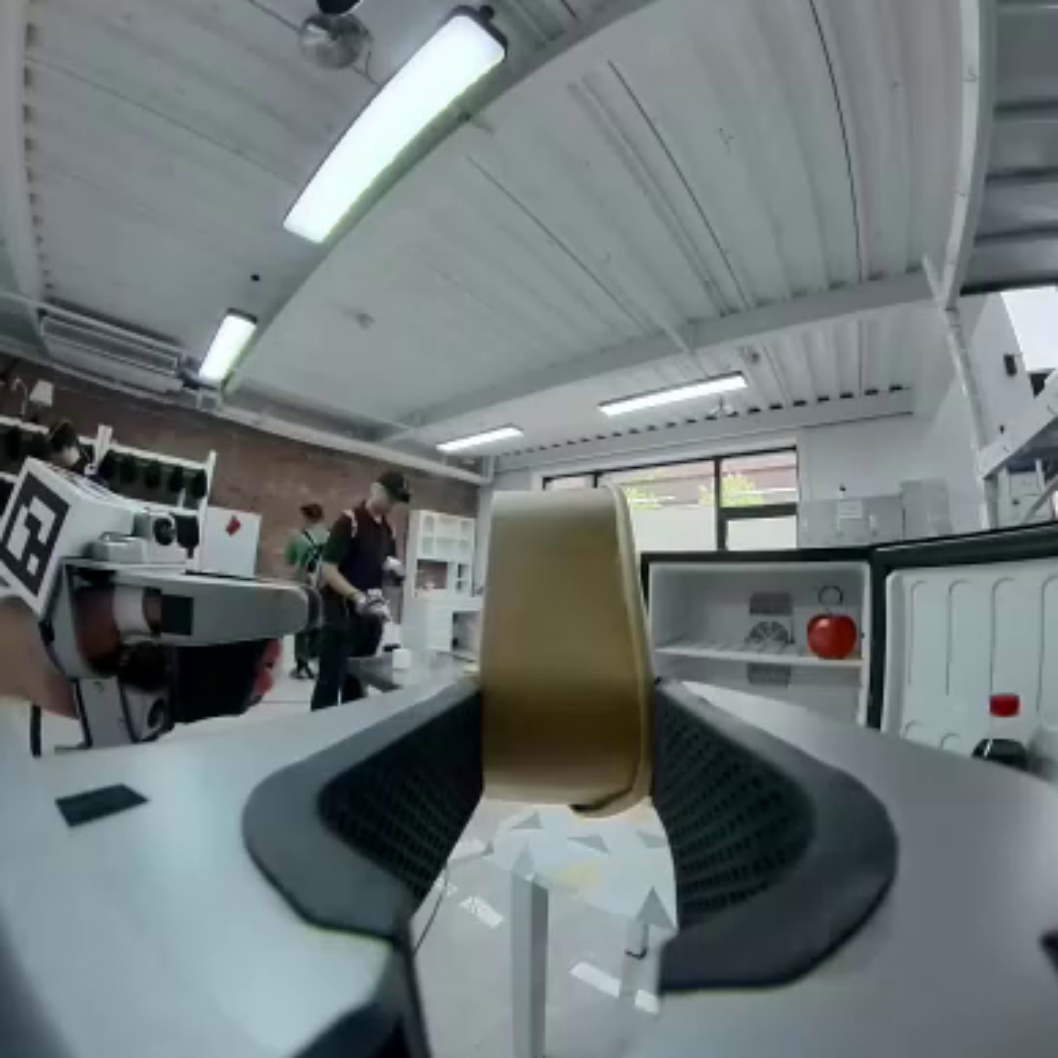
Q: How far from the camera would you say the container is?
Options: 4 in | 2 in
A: 4 in
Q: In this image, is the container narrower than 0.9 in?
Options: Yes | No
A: No
